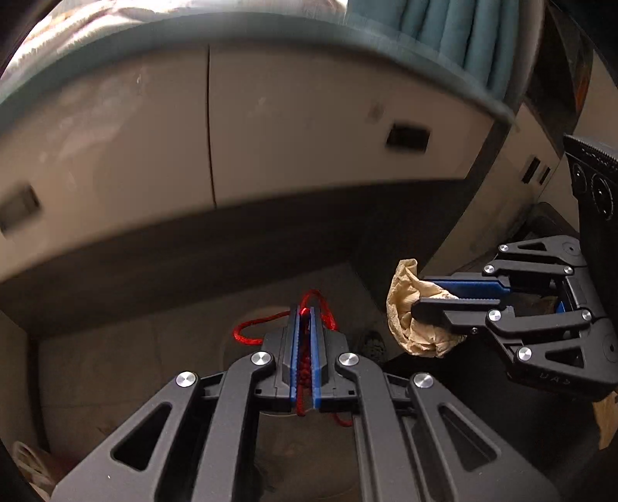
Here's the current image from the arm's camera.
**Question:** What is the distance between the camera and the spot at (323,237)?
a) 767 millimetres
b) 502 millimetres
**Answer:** a) 767 millimetres

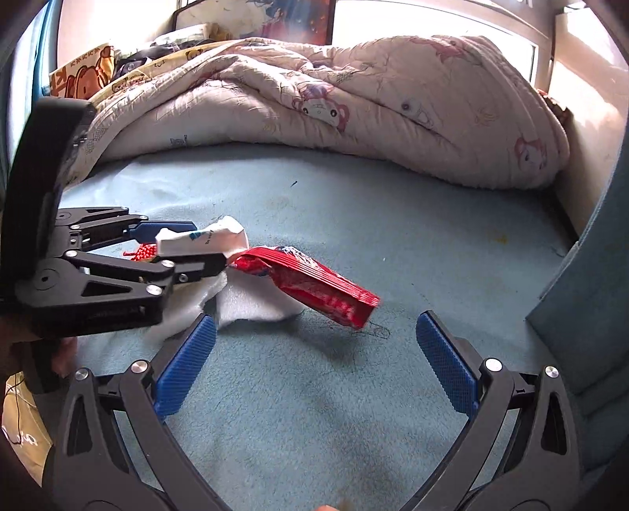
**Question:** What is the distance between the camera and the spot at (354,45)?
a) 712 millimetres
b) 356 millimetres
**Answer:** b) 356 millimetres

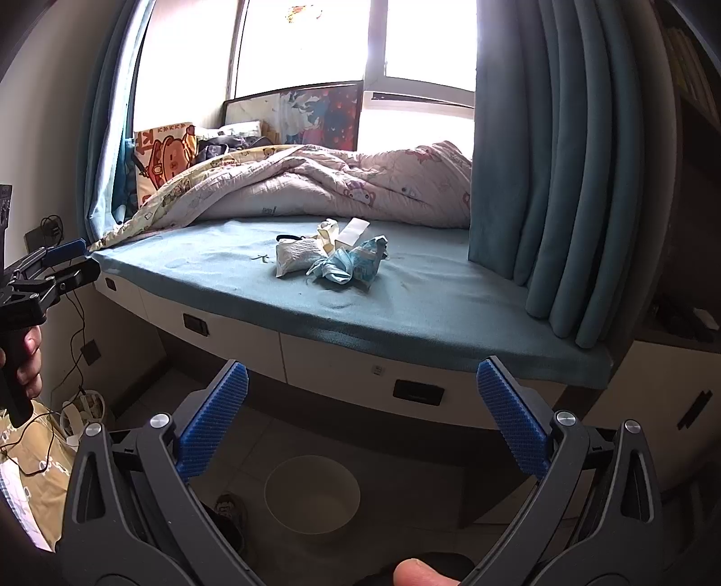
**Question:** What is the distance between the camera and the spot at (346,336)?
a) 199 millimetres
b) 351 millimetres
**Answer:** b) 351 millimetres

